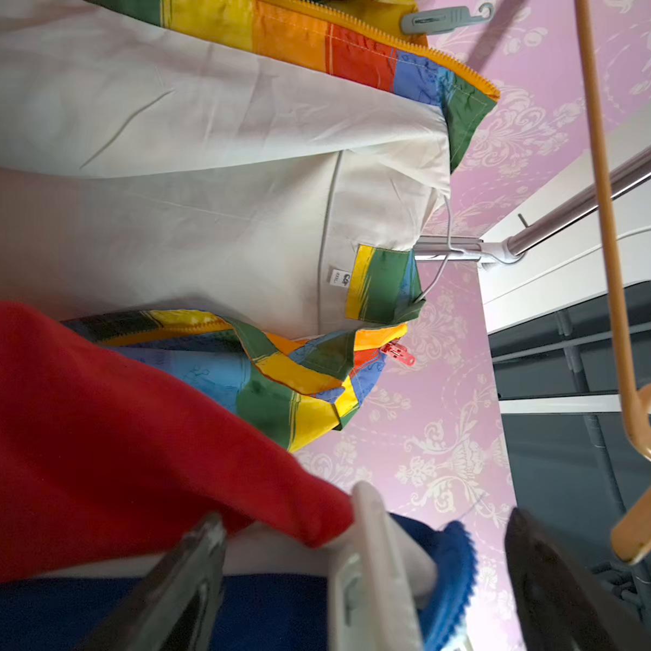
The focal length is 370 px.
Q1. Project the fingertip-to-red clothespin vector onto the approach axis: how long is it? Report lengths in meters. Tell me briefly.
A1. The red clothespin: 0.290 m.

Q2. Moving forward 0.4 m along where it's aimed, does the hand stay short of the size tag @ [340, 276]? (Y/N)
A2. N

Q3. Operator question: is the size tag @ [340, 276] on the right of the gripper? (Y/N)
A3. N

Q4. how much to nudge the hand left or right for the red clothespin
Report lengths in meters. Tell me briefly.
A4. For the red clothespin: 0.031 m to the right.

